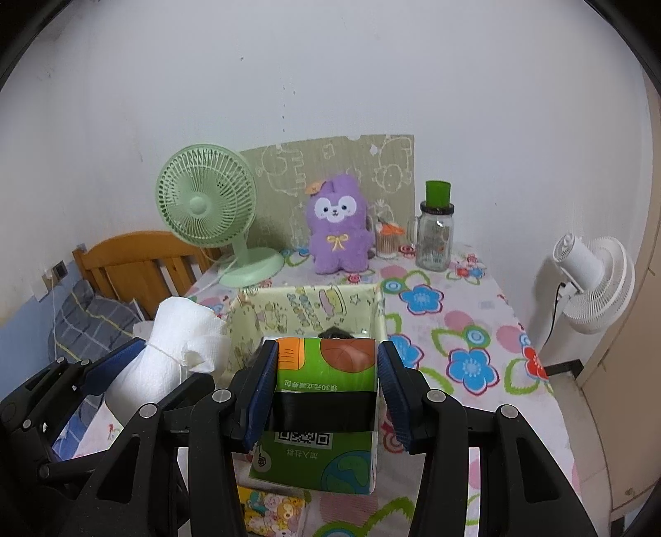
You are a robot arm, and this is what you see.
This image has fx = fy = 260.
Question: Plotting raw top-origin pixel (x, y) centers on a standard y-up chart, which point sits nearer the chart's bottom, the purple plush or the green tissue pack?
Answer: the purple plush

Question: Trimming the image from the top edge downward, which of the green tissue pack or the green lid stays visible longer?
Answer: the green tissue pack

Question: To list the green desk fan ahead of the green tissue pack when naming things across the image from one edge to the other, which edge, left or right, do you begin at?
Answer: left

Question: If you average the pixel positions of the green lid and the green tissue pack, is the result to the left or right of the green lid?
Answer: left

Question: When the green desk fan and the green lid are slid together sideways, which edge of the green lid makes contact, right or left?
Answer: left

